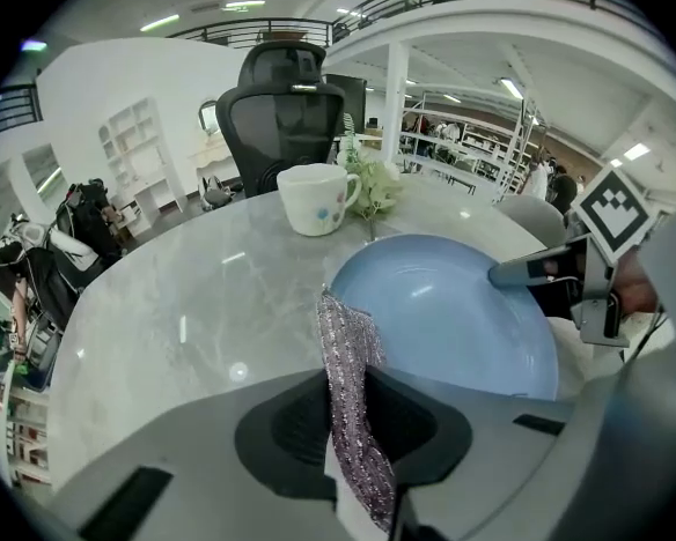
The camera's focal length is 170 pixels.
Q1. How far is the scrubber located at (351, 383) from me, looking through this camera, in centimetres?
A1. 7.9

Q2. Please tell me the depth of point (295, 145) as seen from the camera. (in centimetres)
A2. 60.9

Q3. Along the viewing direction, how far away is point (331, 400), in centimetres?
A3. 7.7

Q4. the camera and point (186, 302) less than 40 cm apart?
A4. Yes.

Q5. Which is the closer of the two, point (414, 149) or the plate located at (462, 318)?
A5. plate located at (462, 318)

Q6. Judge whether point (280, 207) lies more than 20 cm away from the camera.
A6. Yes.

